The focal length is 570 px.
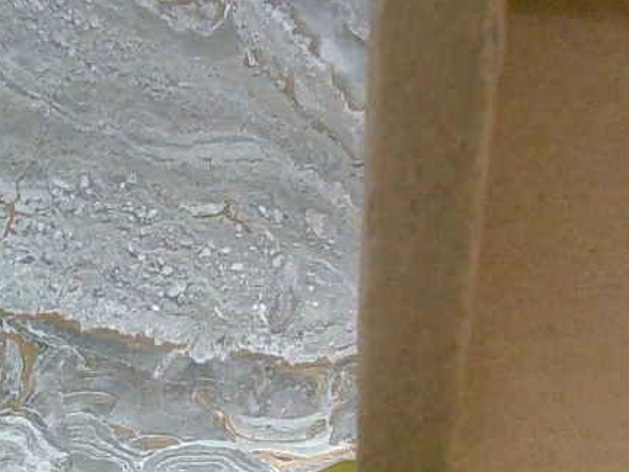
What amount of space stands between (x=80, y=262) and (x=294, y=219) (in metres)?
0.075

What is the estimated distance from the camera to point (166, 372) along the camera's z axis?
0.670ft

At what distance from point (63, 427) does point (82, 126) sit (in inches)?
3.82

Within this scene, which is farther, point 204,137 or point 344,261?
point 344,261

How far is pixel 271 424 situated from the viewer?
225 mm

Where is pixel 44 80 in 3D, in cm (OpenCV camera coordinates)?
(-7.8, -4.5, 17.8)

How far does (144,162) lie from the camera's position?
0.633ft

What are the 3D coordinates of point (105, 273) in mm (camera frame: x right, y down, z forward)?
(-67, 12, 191)

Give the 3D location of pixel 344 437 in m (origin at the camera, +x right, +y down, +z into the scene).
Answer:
(0.013, 0.087, 0.242)

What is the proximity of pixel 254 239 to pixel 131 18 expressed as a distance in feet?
0.265

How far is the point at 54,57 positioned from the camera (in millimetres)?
178

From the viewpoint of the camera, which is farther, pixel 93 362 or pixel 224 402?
pixel 224 402

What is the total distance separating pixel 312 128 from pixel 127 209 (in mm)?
72

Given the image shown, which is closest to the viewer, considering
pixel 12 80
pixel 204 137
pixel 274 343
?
pixel 12 80

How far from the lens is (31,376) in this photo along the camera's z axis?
18.5cm

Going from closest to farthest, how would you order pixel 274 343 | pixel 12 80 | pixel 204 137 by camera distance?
pixel 12 80 < pixel 204 137 < pixel 274 343

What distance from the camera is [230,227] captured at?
0.683 ft

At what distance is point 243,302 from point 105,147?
2.76 inches

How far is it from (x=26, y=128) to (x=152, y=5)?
2.12 inches

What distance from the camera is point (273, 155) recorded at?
21.2cm

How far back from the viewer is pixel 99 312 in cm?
19.2

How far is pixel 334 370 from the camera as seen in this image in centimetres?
23.6

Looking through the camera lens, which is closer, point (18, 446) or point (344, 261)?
point (18, 446)
